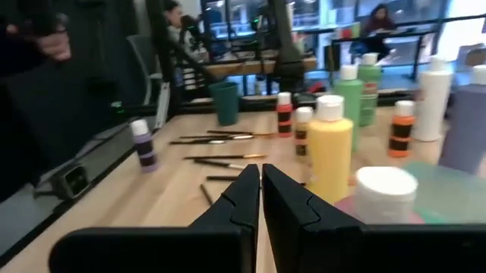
### The tall white bottle at (x=436, y=78) — real length? A rough figure will do. Write numbers in words.
Sixteen centimetres.

### what is distance of the red paint bottle at (x=284, y=98) to the camera
A rough figure will do. Write numbers in words.
Fifty-four centimetres.

### distance from the red paint bottle at (x=284, y=98) to the tall white bottle at (x=436, y=78)? A rough figure will do. Write numbers in words.
Twenty-eight centimetres.

